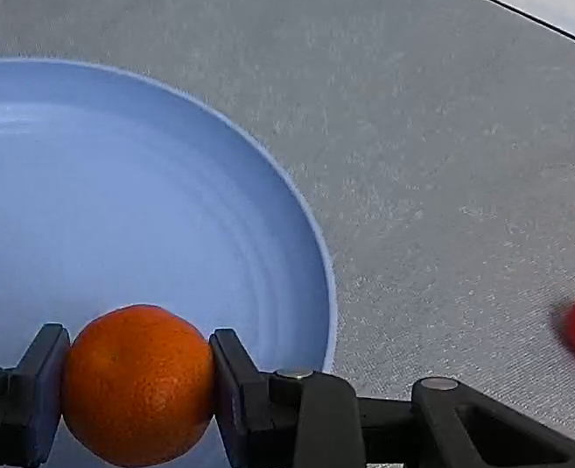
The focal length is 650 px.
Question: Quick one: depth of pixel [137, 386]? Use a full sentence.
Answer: Pixel [137, 386] lies at roughly 11.7 cm from the camera.

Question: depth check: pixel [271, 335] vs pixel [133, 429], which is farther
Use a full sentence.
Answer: For pixel [271, 335] versus pixel [133, 429], the deeper object is pixel [271, 335].

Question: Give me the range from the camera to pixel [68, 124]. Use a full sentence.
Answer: Pixel [68, 124] has a depth from the camera of 24.0 cm.

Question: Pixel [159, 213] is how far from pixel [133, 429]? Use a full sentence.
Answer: The vector from pixel [133, 429] to pixel [159, 213] has a length of 12.1 cm.

